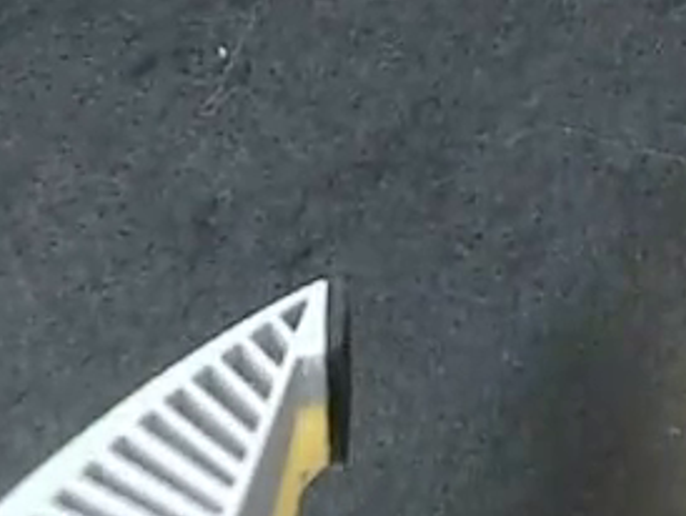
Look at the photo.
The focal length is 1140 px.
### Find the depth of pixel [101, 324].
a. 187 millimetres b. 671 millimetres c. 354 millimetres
a

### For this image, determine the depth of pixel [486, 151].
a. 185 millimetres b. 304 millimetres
a

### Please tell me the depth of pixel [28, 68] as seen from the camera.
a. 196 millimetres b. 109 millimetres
a

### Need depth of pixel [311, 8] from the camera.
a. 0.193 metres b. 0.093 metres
a

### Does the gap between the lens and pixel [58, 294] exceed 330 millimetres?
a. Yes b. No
b

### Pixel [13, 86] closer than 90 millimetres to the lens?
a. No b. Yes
a

